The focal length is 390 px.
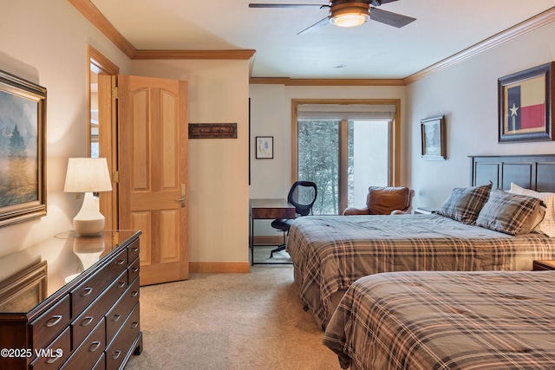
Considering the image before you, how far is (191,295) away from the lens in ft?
12.5

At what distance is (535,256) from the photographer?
2.94 m

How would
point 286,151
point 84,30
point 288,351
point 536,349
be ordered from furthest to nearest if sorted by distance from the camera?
point 286,151
point 84,30
point 288,351
point 536,349

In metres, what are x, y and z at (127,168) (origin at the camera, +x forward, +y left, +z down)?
(3.96, 1.51, -0.17)

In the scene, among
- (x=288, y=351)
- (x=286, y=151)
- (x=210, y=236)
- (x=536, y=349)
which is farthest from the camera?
(x=286, y=151)

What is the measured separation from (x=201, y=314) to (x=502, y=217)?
2633 mm

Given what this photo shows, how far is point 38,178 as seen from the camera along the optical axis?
243 centimetres

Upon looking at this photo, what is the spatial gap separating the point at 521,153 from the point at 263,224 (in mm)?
3631

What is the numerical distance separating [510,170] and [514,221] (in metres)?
0.93

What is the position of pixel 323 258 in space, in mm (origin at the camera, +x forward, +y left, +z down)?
(2877, -334, 541)

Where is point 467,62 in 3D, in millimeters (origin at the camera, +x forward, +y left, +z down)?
(4578, -2224, -1429)

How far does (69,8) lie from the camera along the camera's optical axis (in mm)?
2910

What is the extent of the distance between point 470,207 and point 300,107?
314 centimetres

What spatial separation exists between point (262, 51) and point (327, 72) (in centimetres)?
142

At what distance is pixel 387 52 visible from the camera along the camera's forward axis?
4.61 meters

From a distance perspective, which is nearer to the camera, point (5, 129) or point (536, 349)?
point (536, 349)

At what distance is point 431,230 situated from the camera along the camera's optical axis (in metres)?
3.29

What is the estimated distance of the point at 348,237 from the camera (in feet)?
9.88

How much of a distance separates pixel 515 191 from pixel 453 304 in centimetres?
248

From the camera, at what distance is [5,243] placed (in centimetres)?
214

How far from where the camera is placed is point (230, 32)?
151 inches

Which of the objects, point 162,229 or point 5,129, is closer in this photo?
point 5,129

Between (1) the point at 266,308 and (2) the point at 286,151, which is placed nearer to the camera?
(1) the point at 266,308
